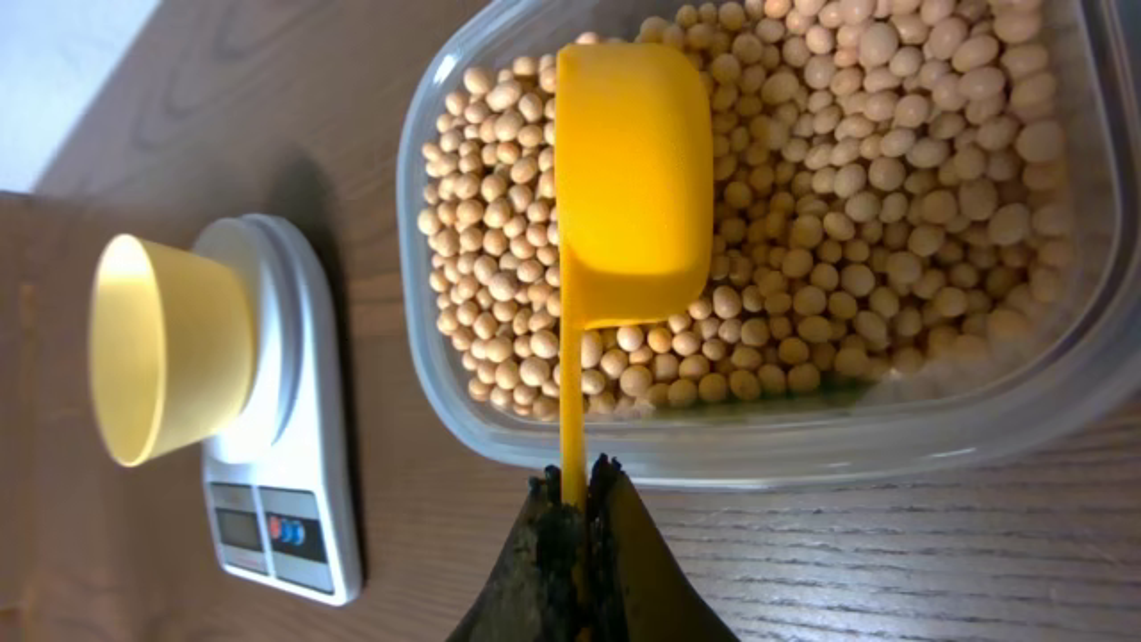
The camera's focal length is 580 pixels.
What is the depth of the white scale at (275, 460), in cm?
33.0
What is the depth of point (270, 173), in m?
0.375
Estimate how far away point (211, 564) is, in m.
0.432
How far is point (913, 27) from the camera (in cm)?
11.6
